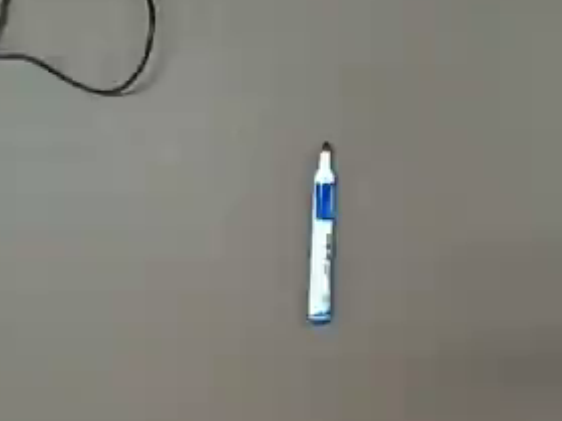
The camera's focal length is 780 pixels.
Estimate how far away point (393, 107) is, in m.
0.582
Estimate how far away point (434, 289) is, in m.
0.599
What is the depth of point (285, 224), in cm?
59.8
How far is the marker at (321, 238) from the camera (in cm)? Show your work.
Physical size ≈ 13.6 cm
Edges: (319, 323), (325, 144)
Size in the image = √((325 - 319)² + (323 - 144)²) = 179 px
Distance from the camera = focal length × physical size / size in the image = 780 × 13.6 / 179 = 59.3 cm
